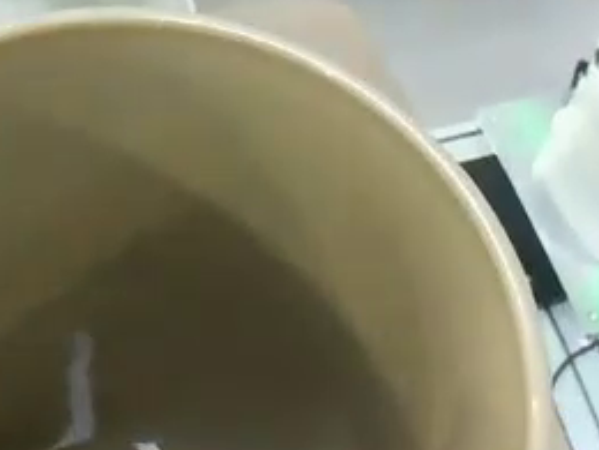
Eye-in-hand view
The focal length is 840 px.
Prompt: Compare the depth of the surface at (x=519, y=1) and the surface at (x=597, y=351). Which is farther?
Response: Of the pair the surface at (x=519, y=1) and the surface at (x=597, y=351), the one farther out is the surface at (x=519, y=1).

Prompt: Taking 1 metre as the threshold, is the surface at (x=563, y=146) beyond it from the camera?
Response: No

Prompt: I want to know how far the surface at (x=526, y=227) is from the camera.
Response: In this image, the depth of the surface at (x=526, y=227) is roughly 0.71 metres.

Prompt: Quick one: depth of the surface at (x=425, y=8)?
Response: From the viewpoint of this photo, the surface at (x=425, y=8) is 1.94 metres away.

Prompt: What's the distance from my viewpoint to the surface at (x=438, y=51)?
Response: Looking through the camera, the surface at (x=438, y=51) is about 1.86 metres away.

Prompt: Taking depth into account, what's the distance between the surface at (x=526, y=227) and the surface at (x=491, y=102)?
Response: Going straight from the surface at (x=526, y=227) to the surface at (x=491, y=102) covers 1.13 metres.

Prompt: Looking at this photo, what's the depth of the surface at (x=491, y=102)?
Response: The distance from the camera to the surface at (x=491, y=102) is 1.79 metres.

